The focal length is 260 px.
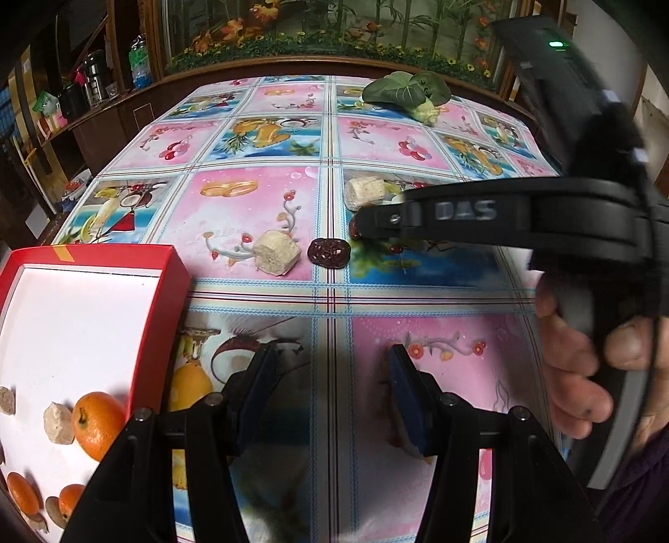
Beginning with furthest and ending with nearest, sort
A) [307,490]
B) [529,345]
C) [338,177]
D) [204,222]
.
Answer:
[338,177] → [204,222] → [529,345] → [307,490]

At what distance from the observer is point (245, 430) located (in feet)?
0.227

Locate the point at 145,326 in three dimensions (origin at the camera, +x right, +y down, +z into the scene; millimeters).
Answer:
(-81, 19, 90)

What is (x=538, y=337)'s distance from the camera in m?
0.144

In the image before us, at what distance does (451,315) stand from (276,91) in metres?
0.458

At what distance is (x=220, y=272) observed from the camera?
157 mm

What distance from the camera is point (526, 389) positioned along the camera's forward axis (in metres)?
0.122

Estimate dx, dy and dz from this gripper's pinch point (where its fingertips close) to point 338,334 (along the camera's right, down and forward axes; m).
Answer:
(0.003, -0.006, 0.009)

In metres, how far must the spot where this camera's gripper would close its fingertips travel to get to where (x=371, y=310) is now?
0.035

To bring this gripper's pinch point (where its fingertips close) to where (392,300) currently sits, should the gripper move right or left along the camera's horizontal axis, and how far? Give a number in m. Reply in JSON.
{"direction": "right", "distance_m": 0.037}

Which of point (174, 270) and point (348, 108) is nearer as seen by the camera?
point (174, 270)

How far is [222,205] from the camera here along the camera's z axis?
0.629 ft

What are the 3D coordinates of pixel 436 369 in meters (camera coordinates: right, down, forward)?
(0.058, 0.049, 0.131)

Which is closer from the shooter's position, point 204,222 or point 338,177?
point 204,222

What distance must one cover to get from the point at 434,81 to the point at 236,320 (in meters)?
0.443

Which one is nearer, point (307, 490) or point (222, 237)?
point (307, 490)

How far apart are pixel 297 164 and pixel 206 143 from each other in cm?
13.5

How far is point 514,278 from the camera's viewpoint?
0.172 meters

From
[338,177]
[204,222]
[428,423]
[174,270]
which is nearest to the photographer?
[428,423]

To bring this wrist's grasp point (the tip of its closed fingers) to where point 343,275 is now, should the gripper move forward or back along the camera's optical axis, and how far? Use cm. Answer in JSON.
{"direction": "forward", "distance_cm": 3.1}

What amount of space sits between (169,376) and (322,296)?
0.335 ft

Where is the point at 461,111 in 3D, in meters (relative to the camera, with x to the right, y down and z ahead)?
(0.259, -0.342, 0.383)

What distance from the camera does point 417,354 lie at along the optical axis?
0.135 m

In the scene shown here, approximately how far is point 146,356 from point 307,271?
0.106 meters

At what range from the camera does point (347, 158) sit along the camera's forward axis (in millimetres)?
240

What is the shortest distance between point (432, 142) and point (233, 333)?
1.079 feet

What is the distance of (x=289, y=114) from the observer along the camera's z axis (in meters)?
0.308
